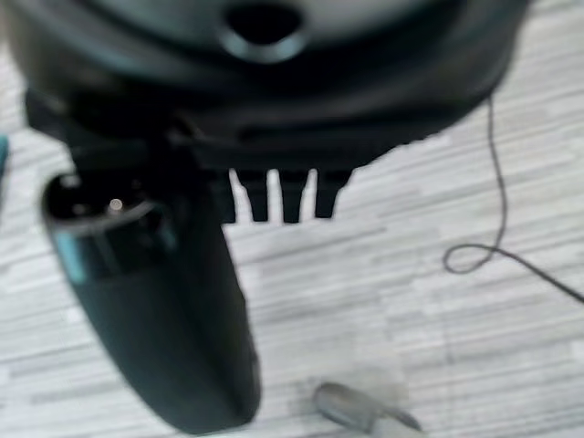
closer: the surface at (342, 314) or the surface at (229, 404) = surface at (229, 404)
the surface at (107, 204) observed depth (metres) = 0.069
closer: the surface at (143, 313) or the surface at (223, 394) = surface at (143, 313)
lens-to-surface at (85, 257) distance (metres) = 0.064
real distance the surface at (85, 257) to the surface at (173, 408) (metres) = 0.061
